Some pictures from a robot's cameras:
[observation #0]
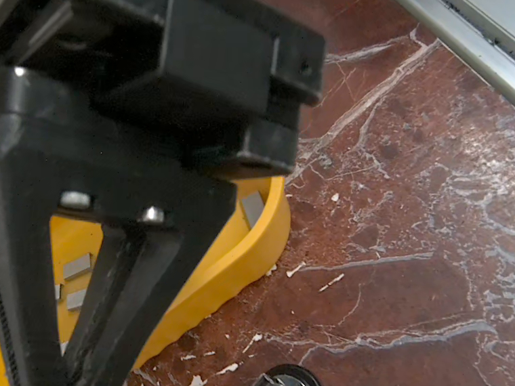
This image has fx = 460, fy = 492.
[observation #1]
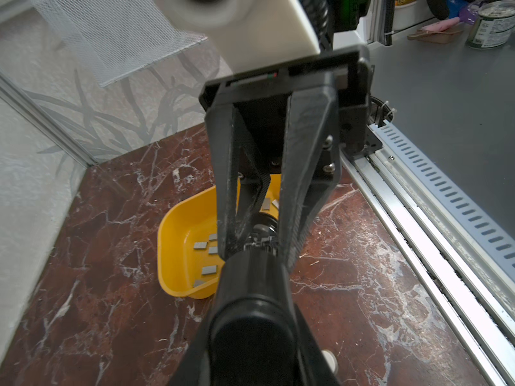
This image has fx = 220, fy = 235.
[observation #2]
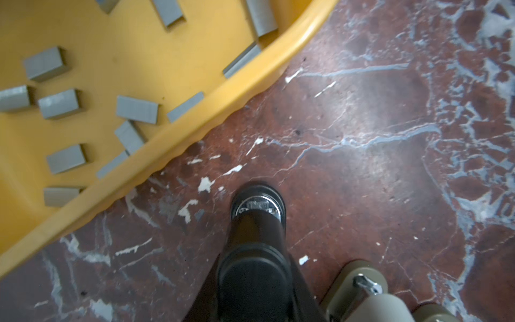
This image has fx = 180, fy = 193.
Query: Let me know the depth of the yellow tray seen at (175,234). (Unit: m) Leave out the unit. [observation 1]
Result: 0.407
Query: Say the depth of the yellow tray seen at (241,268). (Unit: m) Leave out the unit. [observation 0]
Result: 0.252
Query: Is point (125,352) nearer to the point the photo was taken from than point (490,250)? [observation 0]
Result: Yes
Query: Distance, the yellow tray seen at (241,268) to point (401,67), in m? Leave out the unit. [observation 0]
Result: 0.164
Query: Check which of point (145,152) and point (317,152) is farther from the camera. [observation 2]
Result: point (317,152)
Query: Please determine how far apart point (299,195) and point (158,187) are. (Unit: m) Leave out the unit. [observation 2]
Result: 0.099
